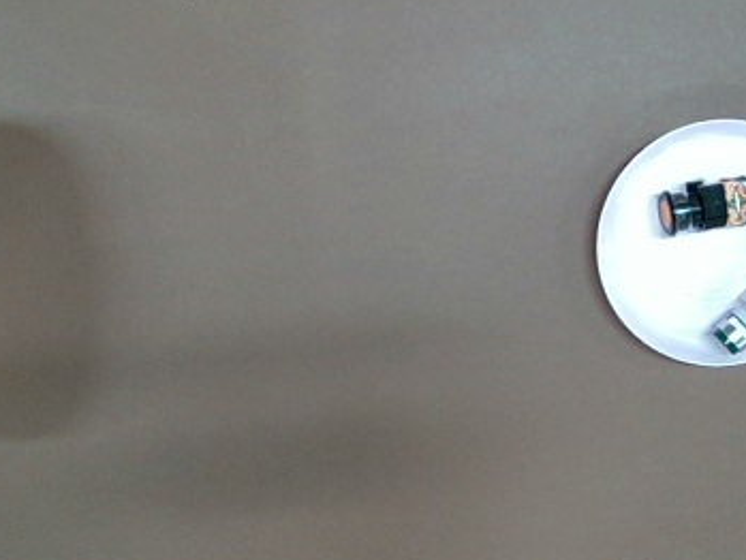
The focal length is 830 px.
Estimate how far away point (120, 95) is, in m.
0.637
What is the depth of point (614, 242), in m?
0.627
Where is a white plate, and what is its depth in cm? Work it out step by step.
Position in the image: (667, 285)
Endpoints: (721, 120), (721, 364)
Size in pixels = 364 − 120 = 244 px
Physical size ≈ 18.4 cm
Distance = focal length × physical size / size in pixels = 830 × 18.4 / 244 = 62.6 cm
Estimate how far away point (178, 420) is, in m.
0.669
